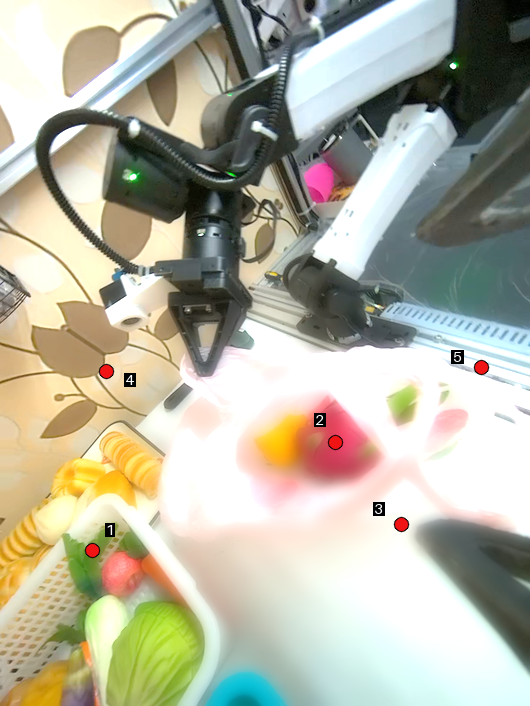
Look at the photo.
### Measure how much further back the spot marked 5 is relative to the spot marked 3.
It's 7.4 cm farther away.

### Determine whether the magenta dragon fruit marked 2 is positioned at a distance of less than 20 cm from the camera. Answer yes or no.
No.

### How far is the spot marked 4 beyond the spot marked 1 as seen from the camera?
It's 24.3 cm farther away.

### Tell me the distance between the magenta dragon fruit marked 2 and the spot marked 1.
I'd say 34.0 cm.

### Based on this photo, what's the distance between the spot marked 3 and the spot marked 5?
About 22.7 cm, straight-line.

